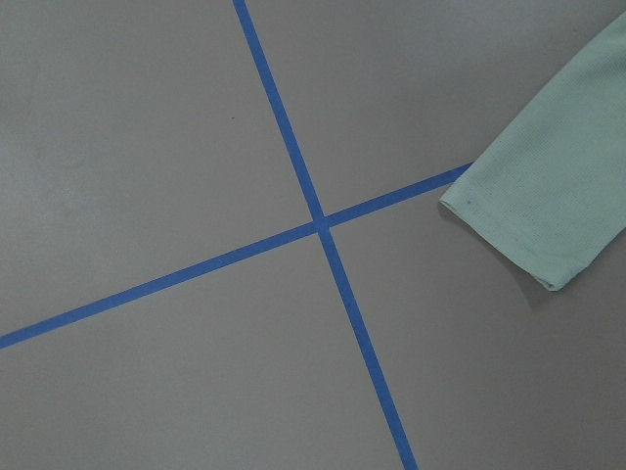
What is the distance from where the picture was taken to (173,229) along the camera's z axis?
1.249ft

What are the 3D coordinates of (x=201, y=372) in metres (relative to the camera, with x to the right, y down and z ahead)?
(-0.091, 0.109, 0.366)

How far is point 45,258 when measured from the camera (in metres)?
0.385

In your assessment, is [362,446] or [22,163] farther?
[22,163]

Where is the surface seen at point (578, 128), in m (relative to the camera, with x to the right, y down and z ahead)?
(0.214, -0.088, 0.367)

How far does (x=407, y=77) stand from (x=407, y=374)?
24.3 cm

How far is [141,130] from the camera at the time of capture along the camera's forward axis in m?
0.392

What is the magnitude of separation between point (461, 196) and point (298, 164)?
134mm

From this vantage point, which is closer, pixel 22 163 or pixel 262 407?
pixel 262 407

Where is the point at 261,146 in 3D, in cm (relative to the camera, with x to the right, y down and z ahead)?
(-4.4, -7.7, 38.4)

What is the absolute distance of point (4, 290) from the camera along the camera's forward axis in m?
0.384

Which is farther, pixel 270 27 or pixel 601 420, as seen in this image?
pixel 270 27

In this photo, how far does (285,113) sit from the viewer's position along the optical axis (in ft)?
1.266

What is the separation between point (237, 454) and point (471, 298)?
22.2 centimetres

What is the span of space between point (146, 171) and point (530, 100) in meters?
0.327

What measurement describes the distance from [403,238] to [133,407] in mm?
257

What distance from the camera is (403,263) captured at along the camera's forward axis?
36.6 cm

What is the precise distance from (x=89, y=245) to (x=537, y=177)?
0.372 meters

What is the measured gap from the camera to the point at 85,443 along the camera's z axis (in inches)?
14.41

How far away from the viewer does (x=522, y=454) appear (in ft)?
1.130

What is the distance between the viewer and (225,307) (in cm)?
37.1
